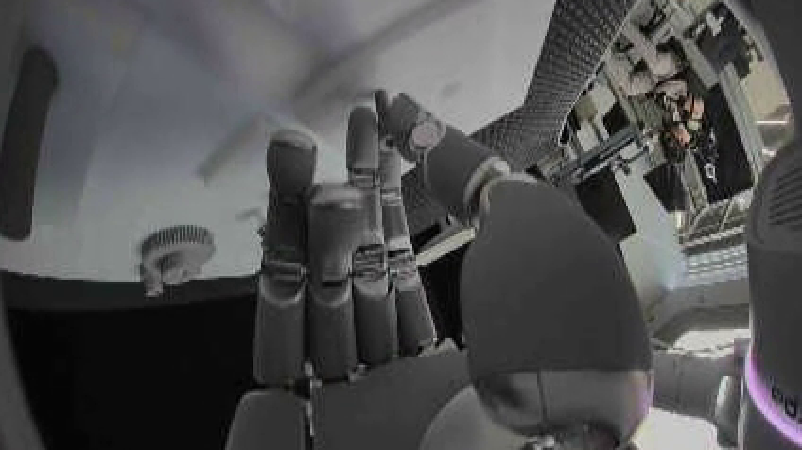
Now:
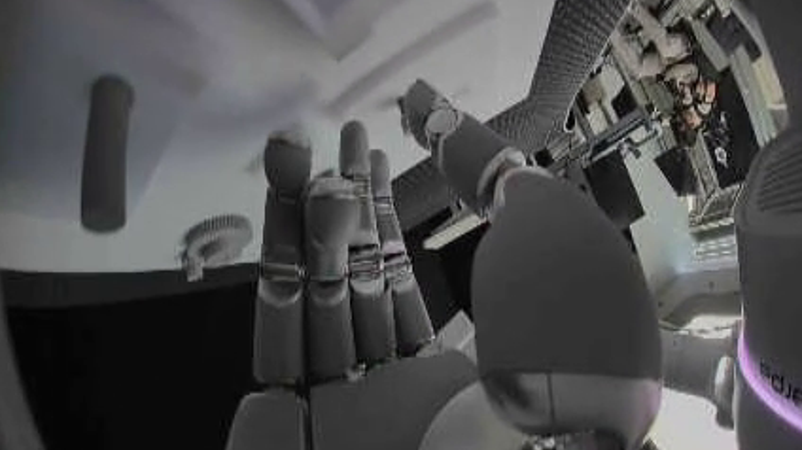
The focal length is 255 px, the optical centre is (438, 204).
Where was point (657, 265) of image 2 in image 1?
[647, 281]
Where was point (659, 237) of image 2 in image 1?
[648, 253]
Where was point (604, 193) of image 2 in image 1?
[594, 210]
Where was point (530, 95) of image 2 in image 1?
[525, 104]
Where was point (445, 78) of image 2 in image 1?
[434, 71]
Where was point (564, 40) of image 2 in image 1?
[566, 41]
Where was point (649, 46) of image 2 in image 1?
[640, 64]
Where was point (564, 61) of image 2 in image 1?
[564, 66]
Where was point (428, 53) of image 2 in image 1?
[414, 37]
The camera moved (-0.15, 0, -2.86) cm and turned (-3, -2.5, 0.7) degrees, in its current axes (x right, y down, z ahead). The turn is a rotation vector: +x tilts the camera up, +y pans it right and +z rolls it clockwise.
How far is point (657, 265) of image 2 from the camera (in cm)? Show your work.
In image 1: (647, 281)
Lens distortion: too large to triangulate
Depth ≈ 293.9 cm
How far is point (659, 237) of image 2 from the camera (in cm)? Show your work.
In image 1: (648, 253)
Lens distortion: too large to triangulate
Depth ≈ 291.5 cm
